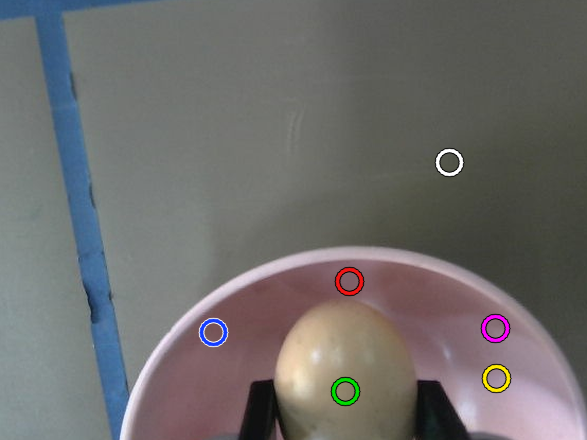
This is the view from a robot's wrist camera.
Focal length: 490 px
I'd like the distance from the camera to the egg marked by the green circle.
13.4 centimetres
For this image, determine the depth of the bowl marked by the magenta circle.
14.3 centimetres
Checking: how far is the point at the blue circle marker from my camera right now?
15.3 centimetres
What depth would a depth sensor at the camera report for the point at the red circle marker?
16.1 centimetres
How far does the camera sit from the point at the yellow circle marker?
15.6 centimetres
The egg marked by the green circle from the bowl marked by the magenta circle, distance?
4.9 centimetres
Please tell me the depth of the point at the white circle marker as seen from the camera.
17.7 centimetres
